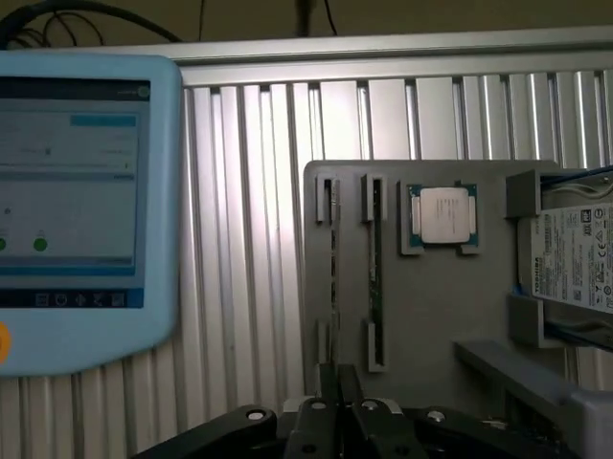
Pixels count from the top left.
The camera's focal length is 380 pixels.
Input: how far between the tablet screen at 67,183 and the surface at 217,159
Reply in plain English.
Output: Going straight from the tablet screen at 67,183 to the surface at 217,159 covers 10.9cm.
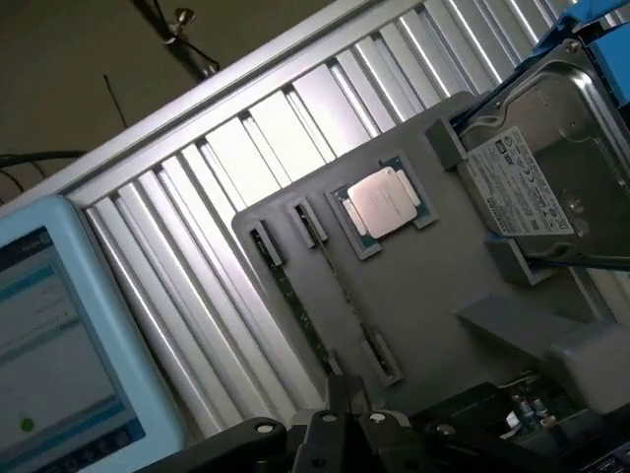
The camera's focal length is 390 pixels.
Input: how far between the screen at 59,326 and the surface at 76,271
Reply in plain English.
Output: Going straight from the screen at 59,326 to the surface at 76,271 covers 4.2cm.
